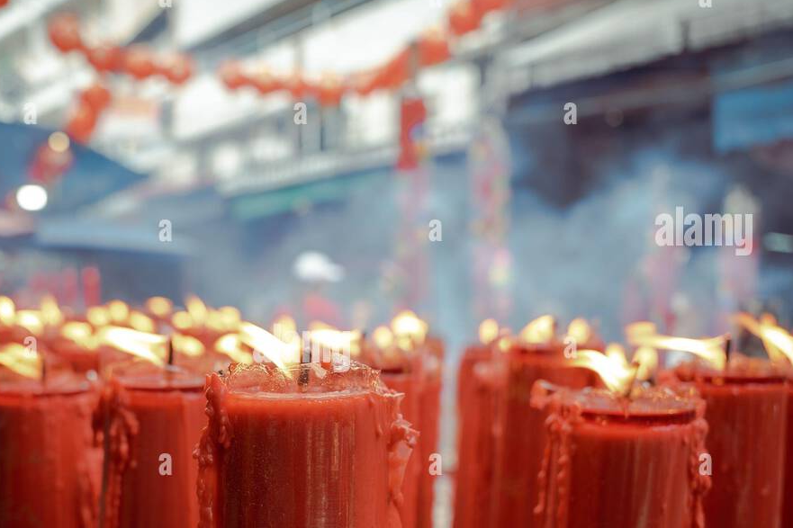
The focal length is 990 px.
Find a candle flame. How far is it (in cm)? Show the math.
Location: (680, 344)
Opposite edges: (627, 332), (726, 353)
Size in pixels = √((726 - 627)² + (353 - 332)²) = 101 px
Real size ≈ 6.3 cm
Depth = focal length × real size / size in pixels = 990 × 6.3 / 101 = 61.8 cm
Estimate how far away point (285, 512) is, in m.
0.453
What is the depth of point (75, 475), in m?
0.602
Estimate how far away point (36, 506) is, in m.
0.597
